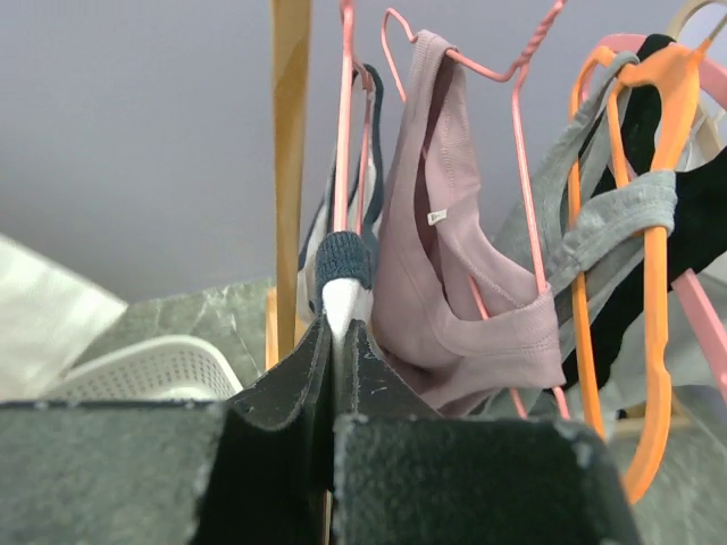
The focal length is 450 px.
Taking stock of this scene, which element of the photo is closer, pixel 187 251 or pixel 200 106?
pixel 200 106

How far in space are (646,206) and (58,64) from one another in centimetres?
51.2

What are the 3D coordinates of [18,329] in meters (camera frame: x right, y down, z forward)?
(-0.198, 0.031, 0.253)

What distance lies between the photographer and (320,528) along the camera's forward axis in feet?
0.270

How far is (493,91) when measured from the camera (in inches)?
24.72

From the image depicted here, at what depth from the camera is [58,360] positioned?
0.271 m

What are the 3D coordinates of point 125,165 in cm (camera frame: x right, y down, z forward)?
(-27.9, -13.0, 52.1)

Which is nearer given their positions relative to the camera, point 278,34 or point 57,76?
point 278,34

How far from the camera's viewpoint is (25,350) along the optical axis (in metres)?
0.259

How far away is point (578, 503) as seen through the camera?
0.097 ft

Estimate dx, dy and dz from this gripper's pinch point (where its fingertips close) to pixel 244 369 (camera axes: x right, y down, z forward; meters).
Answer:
(-0.160, 0.116, 0.481)

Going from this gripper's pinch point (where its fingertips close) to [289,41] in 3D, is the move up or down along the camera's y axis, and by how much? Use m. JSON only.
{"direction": "up", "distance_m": 0.151}

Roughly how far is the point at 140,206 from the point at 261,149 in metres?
0.173

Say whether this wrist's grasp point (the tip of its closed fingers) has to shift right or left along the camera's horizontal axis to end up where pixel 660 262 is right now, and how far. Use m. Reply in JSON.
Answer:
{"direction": "right", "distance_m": 0.169}

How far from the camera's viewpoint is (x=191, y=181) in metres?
0.568

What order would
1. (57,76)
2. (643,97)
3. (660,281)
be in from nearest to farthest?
(660,281) < (643,97) < (57,76)

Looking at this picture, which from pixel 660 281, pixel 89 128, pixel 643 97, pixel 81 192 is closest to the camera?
pixel 660 281

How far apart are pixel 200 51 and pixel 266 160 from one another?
0.156 metres

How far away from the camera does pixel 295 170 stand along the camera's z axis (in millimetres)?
324

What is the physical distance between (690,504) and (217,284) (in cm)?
74.1

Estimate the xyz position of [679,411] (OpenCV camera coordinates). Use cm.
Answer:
(48.9, 21.0, 67.6)

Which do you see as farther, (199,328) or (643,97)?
(199,328)

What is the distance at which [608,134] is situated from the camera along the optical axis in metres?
0.308

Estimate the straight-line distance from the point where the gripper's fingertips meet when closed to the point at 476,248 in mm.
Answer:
156

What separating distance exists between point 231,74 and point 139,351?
34.0 cm

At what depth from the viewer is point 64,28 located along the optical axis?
404mm

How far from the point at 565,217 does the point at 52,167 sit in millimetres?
530
